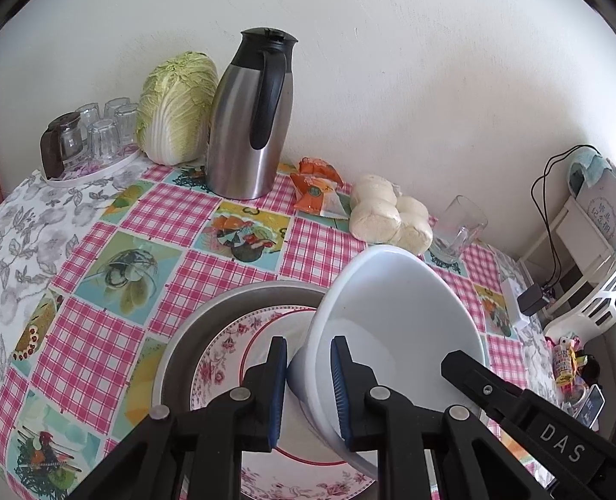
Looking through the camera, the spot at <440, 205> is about 0.605 m away.
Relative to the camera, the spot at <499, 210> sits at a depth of 0.572 m.
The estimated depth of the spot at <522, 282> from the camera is 0.550 m.
